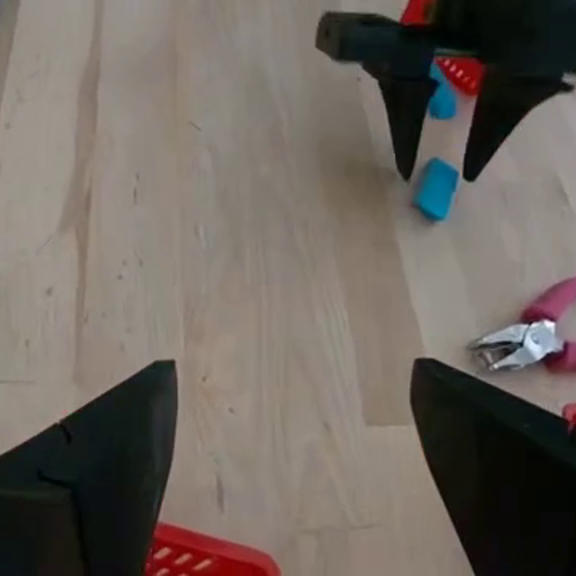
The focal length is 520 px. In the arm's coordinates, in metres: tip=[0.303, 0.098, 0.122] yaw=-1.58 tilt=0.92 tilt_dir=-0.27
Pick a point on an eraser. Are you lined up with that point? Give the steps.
Eraser: at (436, 188)
Where the gripper would land if lowered straight down: (170, 478)
Error right in the image: about 0.162 m
Error up in the image: about 0.193 m
Image right, in the arm's axes = (cos(yaw), sin(yaw)) = (cos(-1.58), sin(-1.58)) = (-0.009, -1.000)
Image up, in the arm's axes = (-sin(yaw), cos(yaw)) = (1.000, -0.009)
Move = error right * image right + error up * image up = 0.162 * (-0.009, -1.000) + 0.193 * (1.000, -0.009) = (0.192, -0.164) m
Target = tip + move = (0.303, 0.098) + (0.192, -0.164) = (0.495, -0.066) m
Distance to move = sqrt(0.192^2 + (-0.164)^2) = 0.253 m
Lined up (within 0.02 m)? 0.253 >= 0.02, so no
